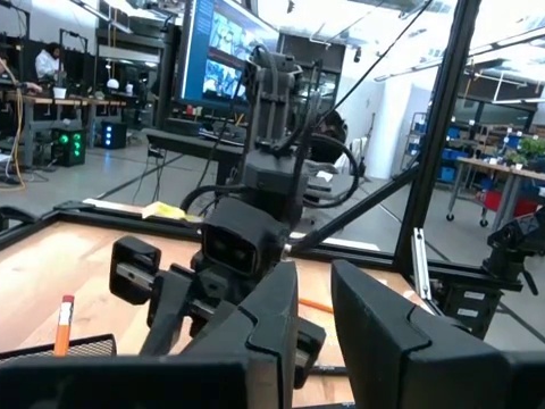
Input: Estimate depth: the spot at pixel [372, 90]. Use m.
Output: 5.02
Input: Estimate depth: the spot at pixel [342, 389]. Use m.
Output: 0.40
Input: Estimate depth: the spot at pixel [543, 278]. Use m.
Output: 3.54
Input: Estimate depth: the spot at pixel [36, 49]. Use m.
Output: 3.87
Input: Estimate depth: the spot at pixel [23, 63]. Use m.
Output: 3.70
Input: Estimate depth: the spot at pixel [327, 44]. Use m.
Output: 5.15
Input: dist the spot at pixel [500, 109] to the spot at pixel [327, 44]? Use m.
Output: 2.59
